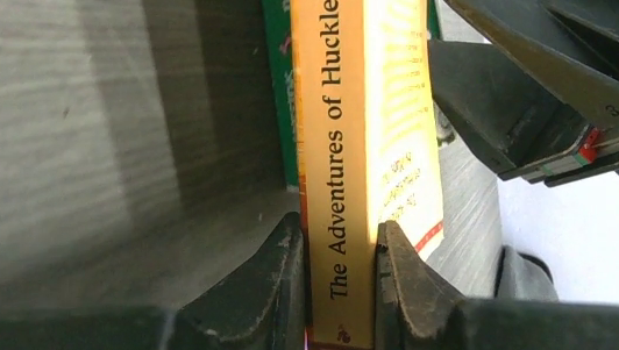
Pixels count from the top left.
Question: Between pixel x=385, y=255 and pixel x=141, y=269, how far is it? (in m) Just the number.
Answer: 0.063

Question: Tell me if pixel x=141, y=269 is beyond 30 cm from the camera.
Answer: No.

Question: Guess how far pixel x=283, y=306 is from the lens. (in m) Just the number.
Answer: 0.087

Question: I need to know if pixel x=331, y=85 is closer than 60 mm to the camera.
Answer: No.

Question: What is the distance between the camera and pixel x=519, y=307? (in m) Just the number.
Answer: 0.034

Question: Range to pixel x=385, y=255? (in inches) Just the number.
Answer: 4.4

